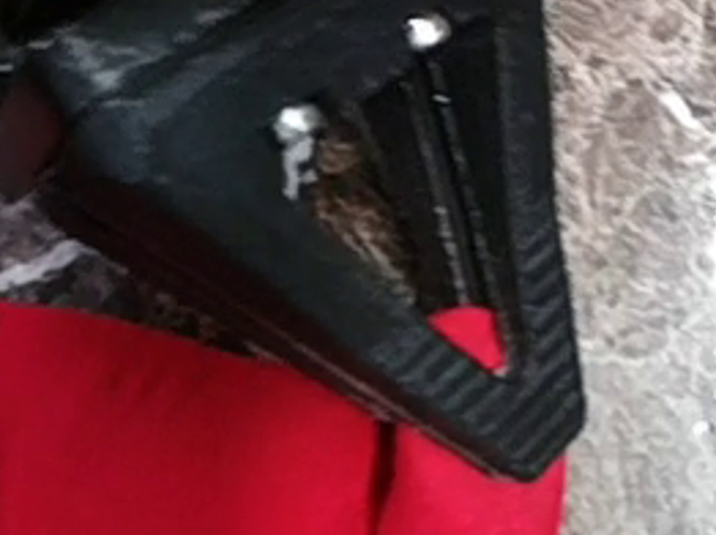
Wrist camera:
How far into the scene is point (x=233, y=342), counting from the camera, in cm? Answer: 16.0
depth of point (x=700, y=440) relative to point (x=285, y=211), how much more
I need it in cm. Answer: 4.3
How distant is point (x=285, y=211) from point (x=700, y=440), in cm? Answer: 8.3
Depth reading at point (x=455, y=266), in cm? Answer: 13.4
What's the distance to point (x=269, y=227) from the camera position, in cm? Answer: 9.9
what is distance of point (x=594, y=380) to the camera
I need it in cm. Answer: 14.9
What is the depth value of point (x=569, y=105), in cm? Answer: 16.8
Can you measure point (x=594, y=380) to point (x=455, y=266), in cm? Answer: 3.4
